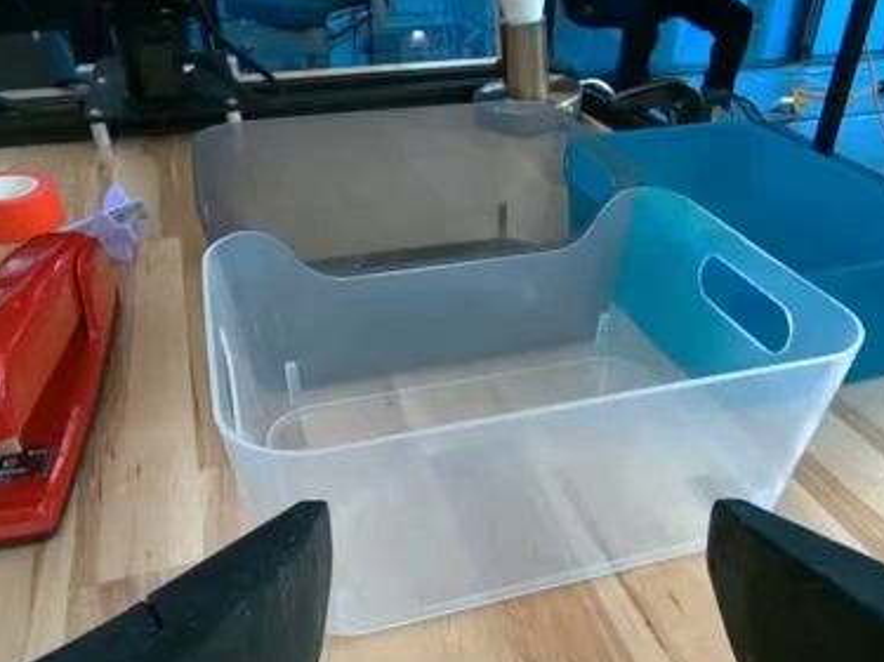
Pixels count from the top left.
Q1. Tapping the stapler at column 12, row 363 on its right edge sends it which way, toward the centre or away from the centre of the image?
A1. away from the centre

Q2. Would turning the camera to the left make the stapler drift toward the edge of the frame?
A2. no

